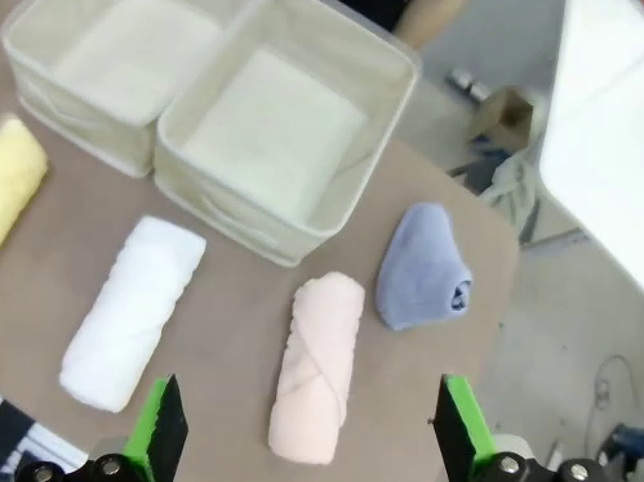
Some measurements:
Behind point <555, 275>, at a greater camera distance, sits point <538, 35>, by 386 mm.
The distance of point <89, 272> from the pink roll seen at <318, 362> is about 291 mm.
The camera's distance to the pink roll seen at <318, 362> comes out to 521 mm.
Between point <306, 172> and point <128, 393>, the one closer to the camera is point <128, 393>.
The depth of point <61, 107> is 464 mm.
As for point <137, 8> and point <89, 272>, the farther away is point <137, 8>.
